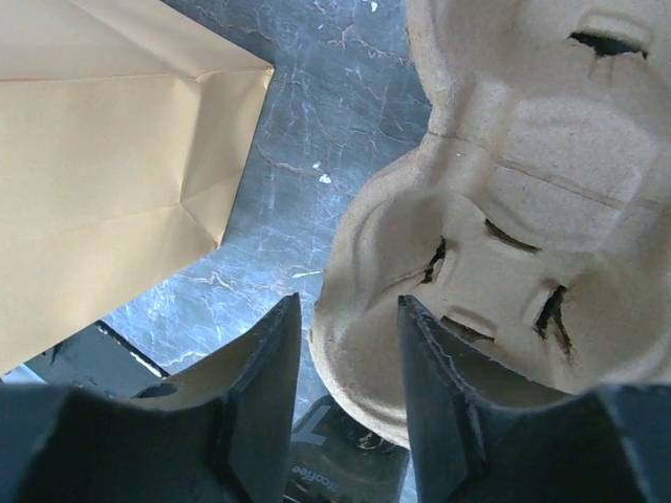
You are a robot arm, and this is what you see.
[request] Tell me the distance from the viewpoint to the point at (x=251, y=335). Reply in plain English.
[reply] 107 millimeters.
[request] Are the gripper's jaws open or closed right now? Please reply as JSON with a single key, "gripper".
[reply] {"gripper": "open"}
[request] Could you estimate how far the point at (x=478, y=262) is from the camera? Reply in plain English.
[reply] 168 millimeters or so.
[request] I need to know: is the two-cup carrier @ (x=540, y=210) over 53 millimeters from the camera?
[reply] Yes.
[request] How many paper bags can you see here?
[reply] one
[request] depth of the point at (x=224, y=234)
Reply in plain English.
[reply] I'd say 267 millimeters.
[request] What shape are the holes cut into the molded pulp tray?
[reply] narrow slits
